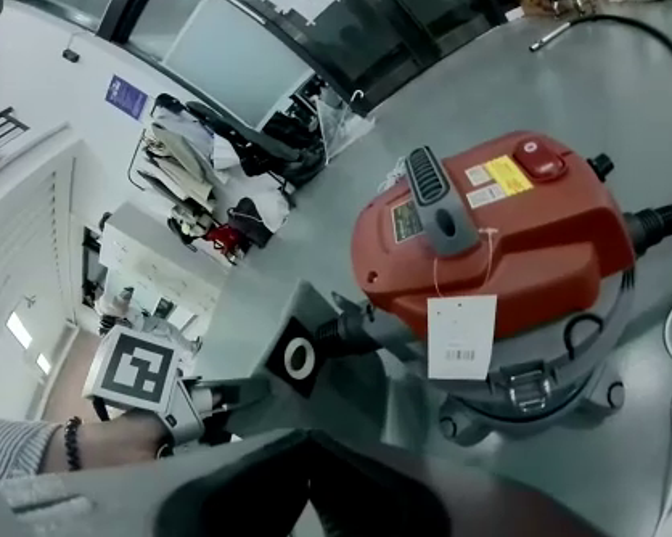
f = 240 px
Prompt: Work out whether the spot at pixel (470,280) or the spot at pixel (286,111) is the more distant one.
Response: The spot at pixel (286,111).

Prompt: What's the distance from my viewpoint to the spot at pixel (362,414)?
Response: 0.35 m.

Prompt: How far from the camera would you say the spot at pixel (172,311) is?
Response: 4.42 m.

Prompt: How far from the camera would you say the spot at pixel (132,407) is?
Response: 0.14 m.

